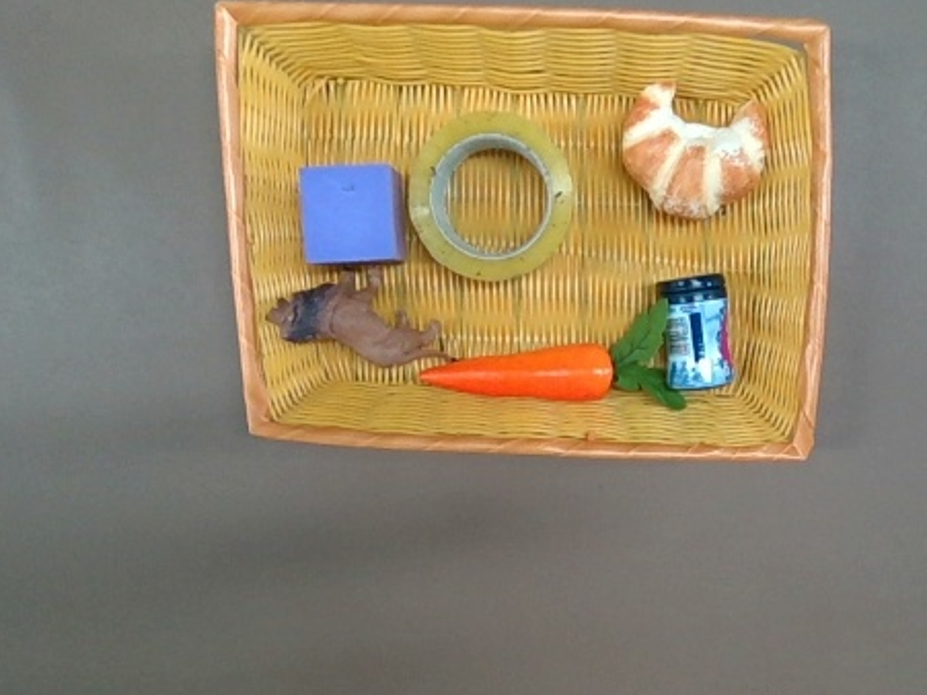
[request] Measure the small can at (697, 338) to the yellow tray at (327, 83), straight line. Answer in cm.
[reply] It's about 31.8 cm.
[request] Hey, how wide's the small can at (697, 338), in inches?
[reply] Maybe 1.7 in.
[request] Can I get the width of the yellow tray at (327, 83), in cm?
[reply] Close to 39.4 cm.
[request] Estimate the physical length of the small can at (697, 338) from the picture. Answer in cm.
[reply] My estimate is 7.6 cm.
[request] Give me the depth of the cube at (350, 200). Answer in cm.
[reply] 52.2 cm, roughly.
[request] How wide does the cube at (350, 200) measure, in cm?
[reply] roughly 6.5 cm
